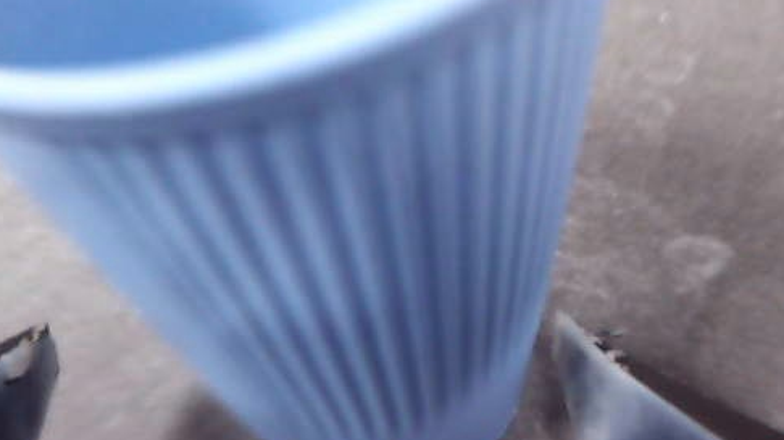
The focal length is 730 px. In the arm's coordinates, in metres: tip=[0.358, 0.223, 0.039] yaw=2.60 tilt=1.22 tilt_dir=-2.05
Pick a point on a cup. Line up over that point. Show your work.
Cup: at (276, 57)
Spot straight below the gripper: (330, 411)
Gap right in the image ≈ 0.011 m (as if seen from straight overhead; perspective puts the point's pixel left of the landing spot)
Gap up in the image ≈ -0.039 m (as if seen from straight overhead; perspective puts the point's pixel above the landing spot)
Image right, in the arm's axes = (cos(yaw), sin(yaw)) = (cos(2.60), sin(2.60)) = (-0.857, 0.516)
Image up, in the arm's axes = (-sin(yaw), cos(yaw)) = (-0.516, -0.857)
Move = gap right × image right + gap up × image up = 0.011 × (-0.857, 0.516) + (-0.039) × (-0.516, -0.857) = (0.011, 0.039) m
New position = tip + move = (0.358, 0.223) + (0.011, 0.039) = (0.369, 0.262) m
Length of the move = √(0.011² + 0.039²) = 0.041 m
Lined up to begin with (within 0.02 m)? 0.041 ≥ 0.02, so no
